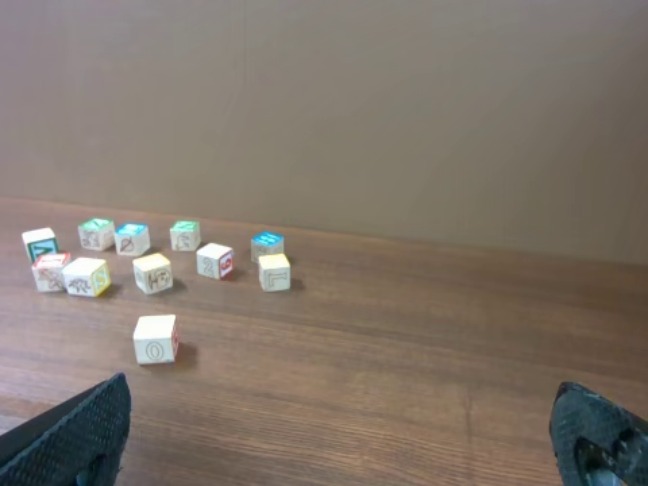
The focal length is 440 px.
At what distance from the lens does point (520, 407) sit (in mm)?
342

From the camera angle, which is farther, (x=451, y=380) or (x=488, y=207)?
(x=488, y=207)

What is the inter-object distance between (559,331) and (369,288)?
0.204 metres

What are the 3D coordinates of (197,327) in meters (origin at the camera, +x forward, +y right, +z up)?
(0.426, -0.121, -0.081)

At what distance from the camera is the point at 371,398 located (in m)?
0.347

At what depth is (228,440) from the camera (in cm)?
30.8

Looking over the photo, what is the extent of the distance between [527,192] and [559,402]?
0.542 meters

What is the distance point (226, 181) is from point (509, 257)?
0.416 meters

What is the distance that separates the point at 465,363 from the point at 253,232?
355 millimetres

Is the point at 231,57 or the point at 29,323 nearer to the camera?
the point at 29,323

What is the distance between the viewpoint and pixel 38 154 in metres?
0.685

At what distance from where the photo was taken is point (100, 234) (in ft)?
1.827

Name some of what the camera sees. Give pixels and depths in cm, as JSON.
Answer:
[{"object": "brown wall", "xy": [455, 110], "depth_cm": 54.7}]

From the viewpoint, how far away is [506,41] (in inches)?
19.88

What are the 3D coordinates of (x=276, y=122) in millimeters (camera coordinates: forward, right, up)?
(597, -64, 164)

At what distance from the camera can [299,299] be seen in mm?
477

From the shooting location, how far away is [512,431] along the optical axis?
0.321 metres
